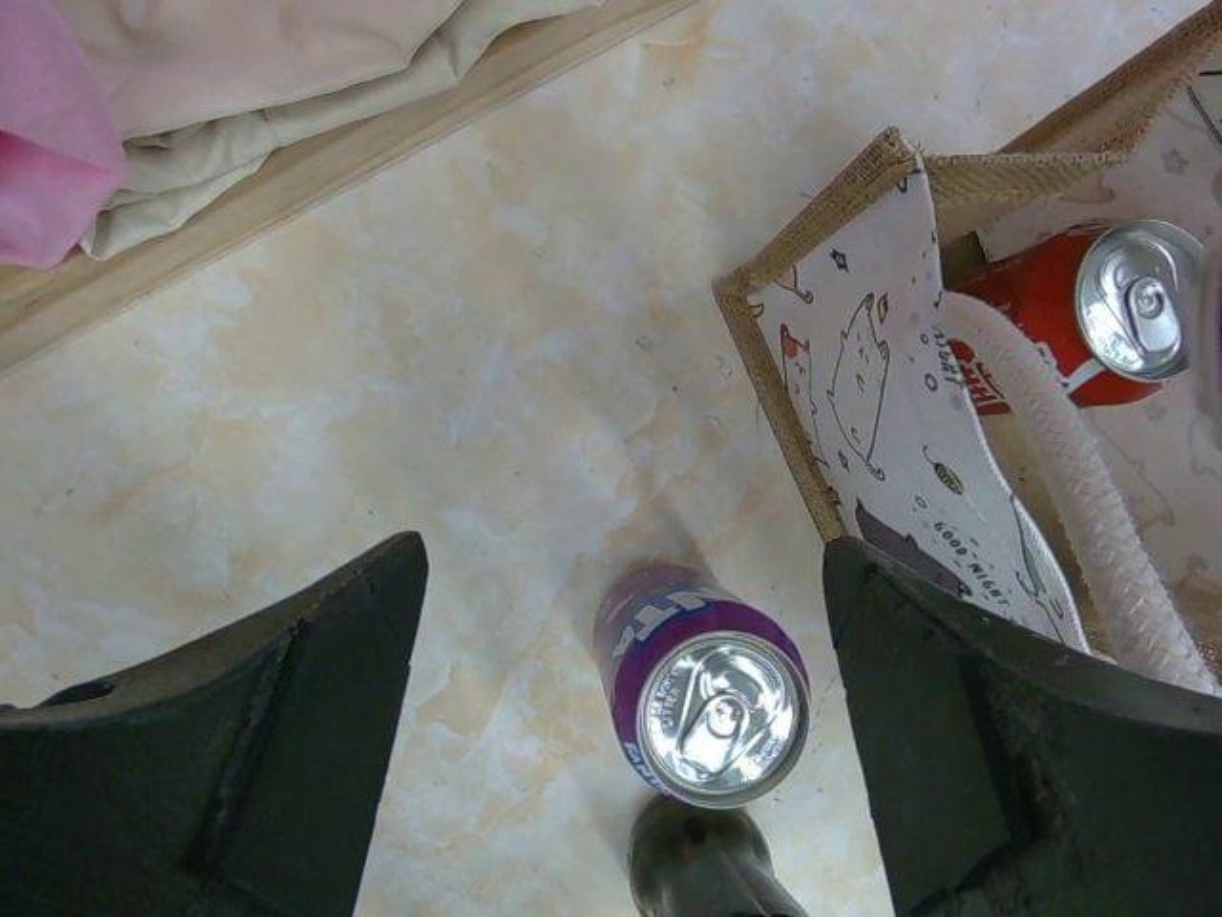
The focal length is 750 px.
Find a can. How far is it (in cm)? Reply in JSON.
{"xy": [707, 686], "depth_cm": 22.4}
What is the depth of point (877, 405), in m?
0.240
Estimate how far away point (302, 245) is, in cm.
32.2
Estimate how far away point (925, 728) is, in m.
0.099
